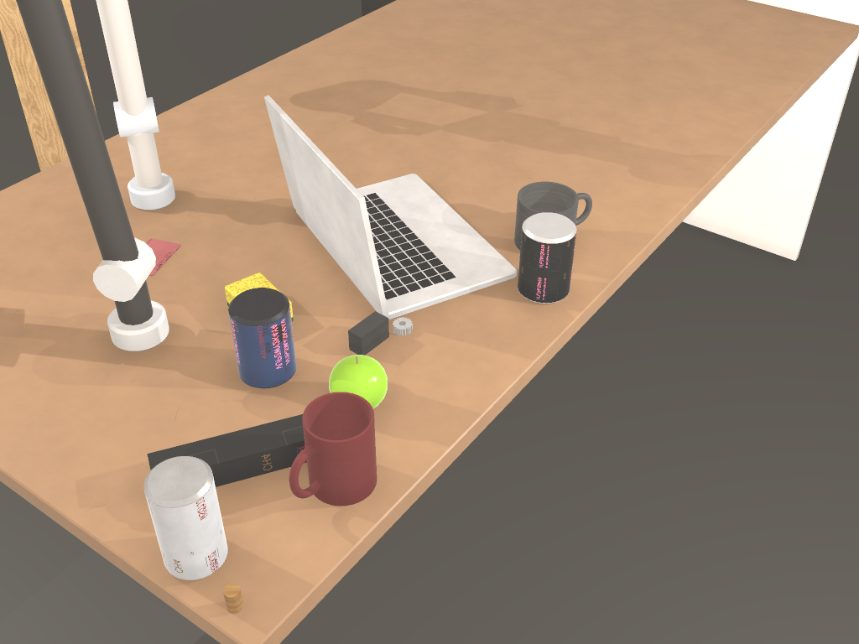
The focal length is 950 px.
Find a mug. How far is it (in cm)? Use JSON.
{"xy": [337, 460], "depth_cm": 101.2}
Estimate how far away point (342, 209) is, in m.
1.259
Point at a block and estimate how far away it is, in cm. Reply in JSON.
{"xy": [368, 334], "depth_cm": 124.3}
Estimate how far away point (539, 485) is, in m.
1.925
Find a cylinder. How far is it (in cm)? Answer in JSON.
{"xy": [233, 598], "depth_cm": 93.5}
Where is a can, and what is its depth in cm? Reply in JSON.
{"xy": [262, 337], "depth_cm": 114.9}
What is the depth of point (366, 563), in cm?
177.6
